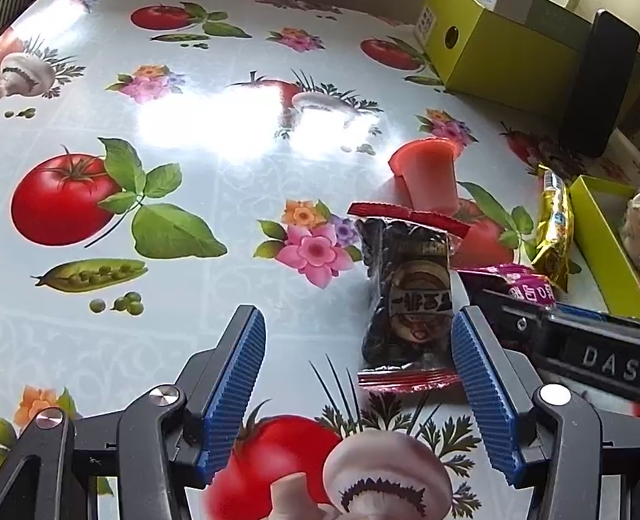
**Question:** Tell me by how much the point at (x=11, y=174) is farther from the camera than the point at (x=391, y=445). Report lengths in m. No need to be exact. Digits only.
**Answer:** 0.03

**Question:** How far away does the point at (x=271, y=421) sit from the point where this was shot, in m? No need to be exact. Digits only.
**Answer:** 0.16

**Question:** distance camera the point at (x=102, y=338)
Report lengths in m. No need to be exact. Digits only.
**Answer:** 0.16

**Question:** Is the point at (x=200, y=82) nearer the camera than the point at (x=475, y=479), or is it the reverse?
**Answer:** point at (x=475, y=479)

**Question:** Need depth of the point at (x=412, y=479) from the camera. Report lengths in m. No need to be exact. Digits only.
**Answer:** 0.15

